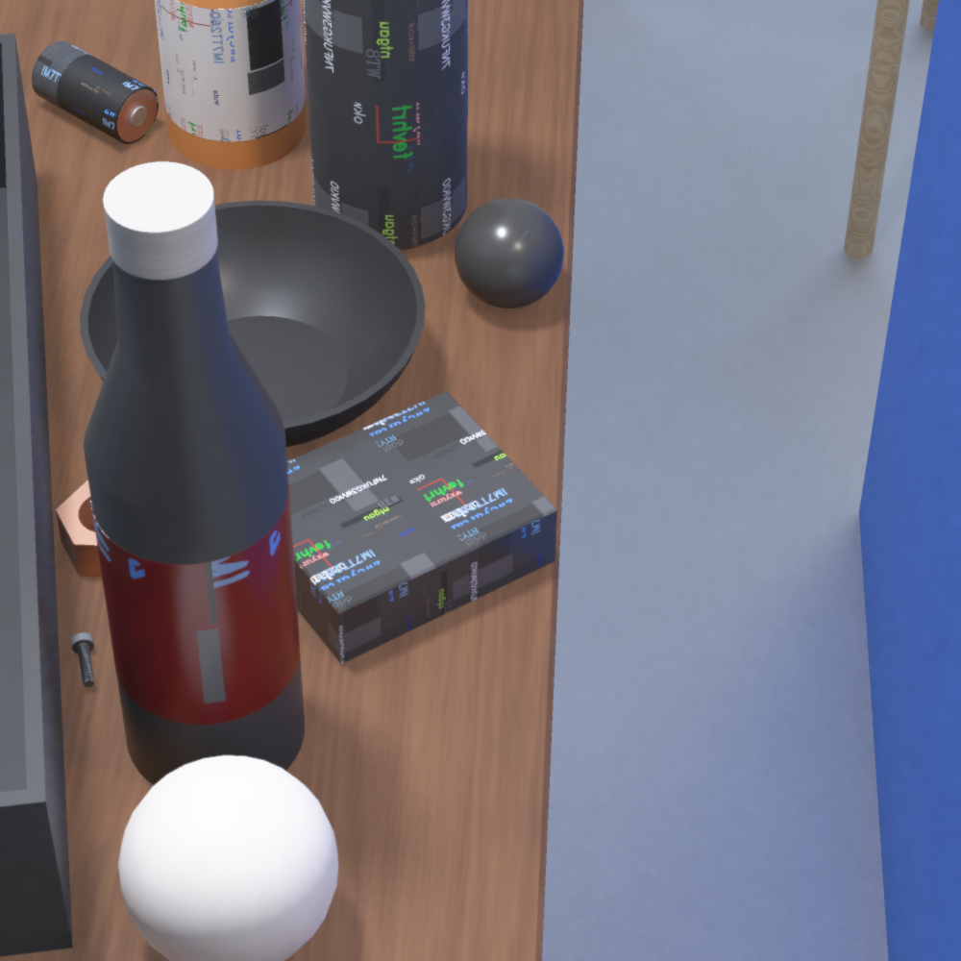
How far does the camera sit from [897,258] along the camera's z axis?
2.486 metres

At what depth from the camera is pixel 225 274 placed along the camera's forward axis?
3.351 ft

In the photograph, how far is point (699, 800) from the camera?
203.8cm

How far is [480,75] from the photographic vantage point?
1.136 metres

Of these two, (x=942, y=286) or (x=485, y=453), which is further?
(x=942, y=286)

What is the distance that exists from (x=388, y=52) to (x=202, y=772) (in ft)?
1.030

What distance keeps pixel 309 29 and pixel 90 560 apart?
22.2 centimetres

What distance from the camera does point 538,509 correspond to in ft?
3.005

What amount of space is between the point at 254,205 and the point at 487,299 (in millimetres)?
97

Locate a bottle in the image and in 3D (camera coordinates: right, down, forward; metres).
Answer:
(190, 497), at (-0.084, 0.005, 0.761)

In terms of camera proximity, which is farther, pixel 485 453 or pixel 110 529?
pixel 485 453

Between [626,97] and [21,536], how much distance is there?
188.5cm

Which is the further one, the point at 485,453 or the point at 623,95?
the point at 623,95

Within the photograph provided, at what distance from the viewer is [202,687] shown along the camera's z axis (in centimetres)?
82.0

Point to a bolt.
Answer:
(83,650)

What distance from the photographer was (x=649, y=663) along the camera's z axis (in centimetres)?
213.4

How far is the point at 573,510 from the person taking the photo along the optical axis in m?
2.254

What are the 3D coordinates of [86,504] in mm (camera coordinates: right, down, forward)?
(-140, 8, 935)

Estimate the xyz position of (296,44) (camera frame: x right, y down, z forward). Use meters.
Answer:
(-0.075, -0.177, 1.068)
